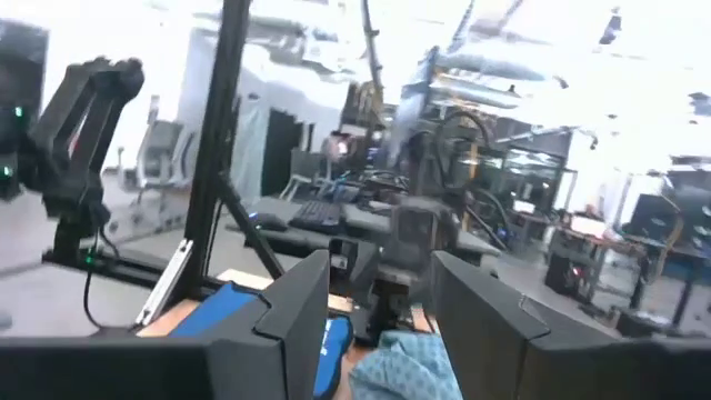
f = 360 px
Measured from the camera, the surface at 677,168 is 3854 mm away.
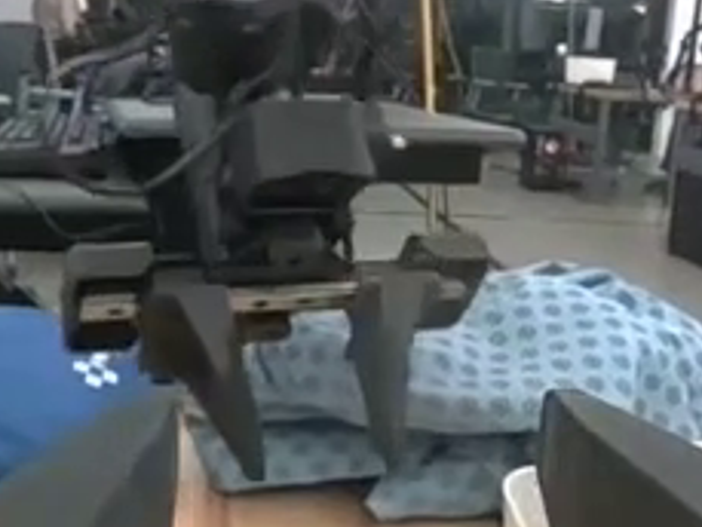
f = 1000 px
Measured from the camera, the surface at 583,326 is 518 mm away.
